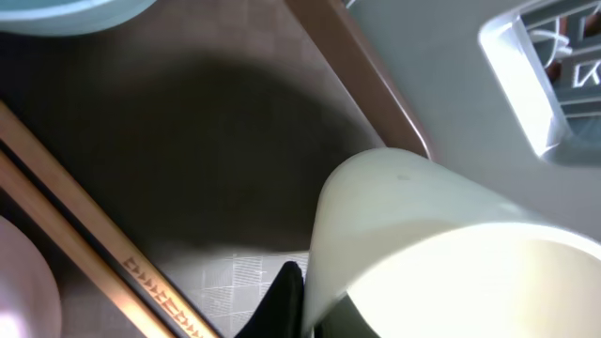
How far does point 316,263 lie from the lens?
0.270ft

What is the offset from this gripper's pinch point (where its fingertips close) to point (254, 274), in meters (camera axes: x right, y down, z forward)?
(-0.021, 0.014, 0.043)

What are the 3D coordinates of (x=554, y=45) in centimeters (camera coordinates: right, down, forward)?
(15.0, -7.4, 18.0)

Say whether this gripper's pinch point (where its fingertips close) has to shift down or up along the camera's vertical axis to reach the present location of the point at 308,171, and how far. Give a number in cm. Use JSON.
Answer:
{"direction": "up", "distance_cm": 3.3}

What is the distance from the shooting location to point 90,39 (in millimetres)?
110

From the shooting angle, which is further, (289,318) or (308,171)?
(308,171)

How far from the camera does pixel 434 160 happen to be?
155 mm

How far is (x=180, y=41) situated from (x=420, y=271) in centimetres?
13.0

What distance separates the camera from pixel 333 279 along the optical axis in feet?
0.230

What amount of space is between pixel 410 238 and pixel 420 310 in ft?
0.213

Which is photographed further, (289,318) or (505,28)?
(505,28)

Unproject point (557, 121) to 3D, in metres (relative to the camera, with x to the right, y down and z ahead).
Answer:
(0.096, -0.018, 0.114)

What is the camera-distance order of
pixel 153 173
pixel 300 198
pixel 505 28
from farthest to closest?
pixel 300 198 → pixel 153 173 → pixel 505 28

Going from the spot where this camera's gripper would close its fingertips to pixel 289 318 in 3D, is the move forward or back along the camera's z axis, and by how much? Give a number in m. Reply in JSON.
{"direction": "back", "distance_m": 0.034}

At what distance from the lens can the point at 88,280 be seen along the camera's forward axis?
0.376 feet

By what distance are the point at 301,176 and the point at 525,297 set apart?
9.5 cm

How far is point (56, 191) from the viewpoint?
0.354 ft

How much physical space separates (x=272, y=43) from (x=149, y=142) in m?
0.066

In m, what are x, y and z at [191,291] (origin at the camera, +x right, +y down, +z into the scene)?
(-0.047, 0.052, 0.129)

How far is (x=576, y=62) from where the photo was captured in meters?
0.186

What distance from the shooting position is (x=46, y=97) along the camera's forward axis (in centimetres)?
10.6

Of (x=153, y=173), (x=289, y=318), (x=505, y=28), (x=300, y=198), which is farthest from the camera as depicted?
(x=300, y=198)

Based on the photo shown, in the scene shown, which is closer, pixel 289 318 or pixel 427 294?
pixel 289 318

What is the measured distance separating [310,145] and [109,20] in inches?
3.56

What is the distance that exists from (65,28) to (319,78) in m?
0.095

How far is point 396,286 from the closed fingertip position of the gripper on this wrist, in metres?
0.045

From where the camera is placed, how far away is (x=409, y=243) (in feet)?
0.218
